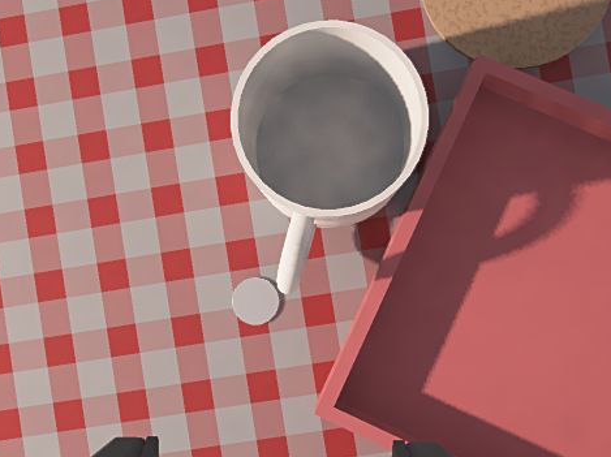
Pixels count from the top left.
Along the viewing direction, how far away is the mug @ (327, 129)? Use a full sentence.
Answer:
The scene depth at the mug @ (327, 129) is 44.1 cm.
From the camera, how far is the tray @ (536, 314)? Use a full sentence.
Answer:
From the viewpoint of this photo, the tray @ (536, 314) is 43.4 cm away.
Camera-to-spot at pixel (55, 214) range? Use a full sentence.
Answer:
The spot at pixel (55, 214) is at a depth of 44.8 cm.
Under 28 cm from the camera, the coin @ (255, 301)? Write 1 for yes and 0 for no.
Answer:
0
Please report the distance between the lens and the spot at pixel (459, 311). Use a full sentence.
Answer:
The camera is separated from the spot at pixel (459, 311) by 43.5 cm.
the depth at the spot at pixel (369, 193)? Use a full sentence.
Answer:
Measured from the camera, the spot at pixel (369, 193) is 43.9 cm away.
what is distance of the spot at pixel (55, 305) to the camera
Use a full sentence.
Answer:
From where the picture was taken, the spot at pixel (55, 305) is about 44.5 cm away.
